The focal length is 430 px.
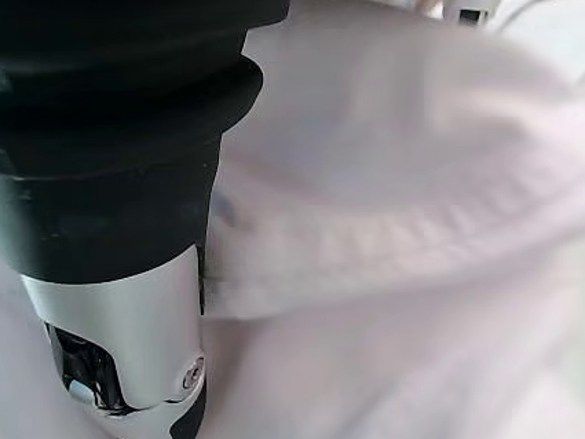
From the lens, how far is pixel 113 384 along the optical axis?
0.282ft

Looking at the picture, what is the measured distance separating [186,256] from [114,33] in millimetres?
38

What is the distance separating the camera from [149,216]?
6.9cm

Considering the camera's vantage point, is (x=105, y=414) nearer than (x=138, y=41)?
No

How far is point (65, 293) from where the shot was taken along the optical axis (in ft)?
0.24

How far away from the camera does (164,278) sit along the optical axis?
0.08 metres

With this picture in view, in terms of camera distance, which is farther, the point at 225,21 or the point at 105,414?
the point at 105,414

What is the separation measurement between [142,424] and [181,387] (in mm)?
11

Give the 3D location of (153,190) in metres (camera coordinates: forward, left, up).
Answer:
(0.068, 0.021, 0.005)

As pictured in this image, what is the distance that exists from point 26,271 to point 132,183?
0.02 meters

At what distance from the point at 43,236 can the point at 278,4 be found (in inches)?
1.98

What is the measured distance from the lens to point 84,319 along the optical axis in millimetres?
76

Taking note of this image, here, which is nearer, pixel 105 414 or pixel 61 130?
pixel 61 130

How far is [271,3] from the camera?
6.4 centimetres

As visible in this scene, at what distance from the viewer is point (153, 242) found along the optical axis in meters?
0.07

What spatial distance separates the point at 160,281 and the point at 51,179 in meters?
0.02

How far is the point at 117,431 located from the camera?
0.09m

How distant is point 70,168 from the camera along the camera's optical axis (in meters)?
0.06

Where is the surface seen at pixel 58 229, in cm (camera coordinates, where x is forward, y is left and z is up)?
(6.8, 3.5, -0.1)

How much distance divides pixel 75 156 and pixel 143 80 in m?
0.01

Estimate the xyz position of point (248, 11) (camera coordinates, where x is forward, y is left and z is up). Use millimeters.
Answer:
(61, 6, 30)
